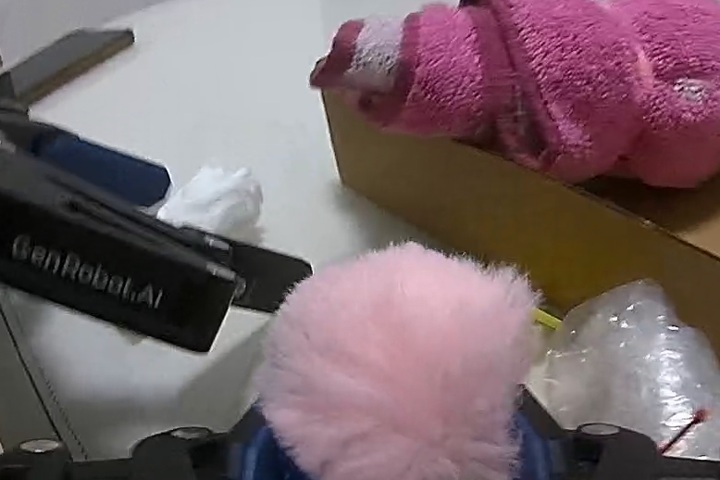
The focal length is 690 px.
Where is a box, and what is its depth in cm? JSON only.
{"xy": [540, 232], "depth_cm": 19.3}
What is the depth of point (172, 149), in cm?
32.1
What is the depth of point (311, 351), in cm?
12.1
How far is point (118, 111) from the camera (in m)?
0.37
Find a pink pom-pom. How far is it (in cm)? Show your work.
Location: (396, 361)
Edge pixels: (265, 352), (511, 419)
Span in pixels = √((511 - 265)² + (419 - 352)²) = 255 px
Actual span ≈ 4.6 cm
Distance = focal length · actual span / span in pixels = 690 · 4.6 / 255 = 12.4 cm
